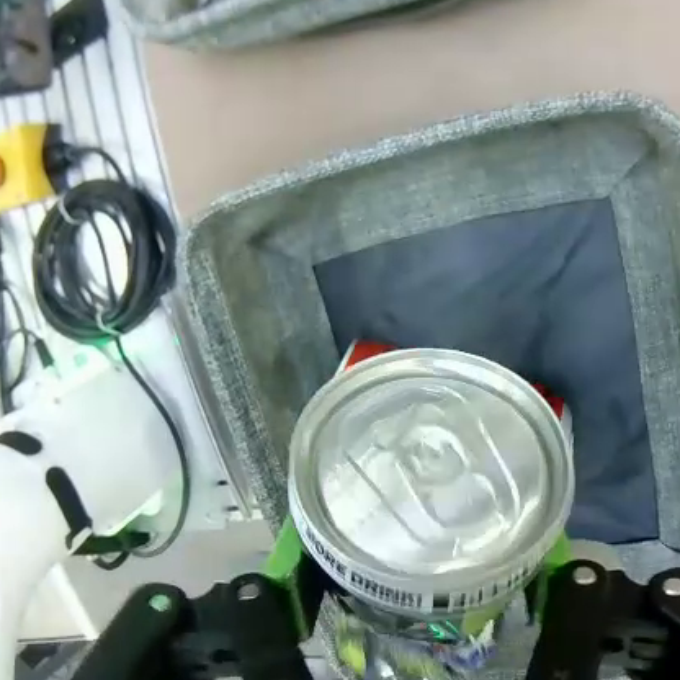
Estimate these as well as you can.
Prompt: Scanning the photo from its right edge to its left, does the centre come before or after the grey woven-fabric square basket at x=615, y=149?
Response: after

Prompt: In normalised coordinates running from -1 at the left edge to +1 at the right edge, is the grey woven-fabric square basket at x=615, y=149's horizontal coordinate negative or positive?
Response: positive

